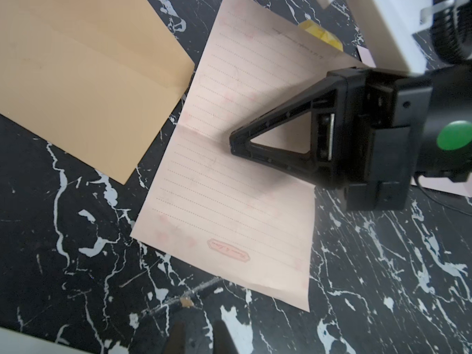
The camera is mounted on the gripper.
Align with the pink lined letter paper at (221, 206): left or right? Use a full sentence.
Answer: To bring the tool in line with the pink lined letter paper at (221, 206), nudge it right.
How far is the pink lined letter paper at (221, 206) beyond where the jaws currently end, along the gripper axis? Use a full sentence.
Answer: The gripper's remaining advance to be level with the pink lined letter paper at (221, 206) is 98 millimeters.
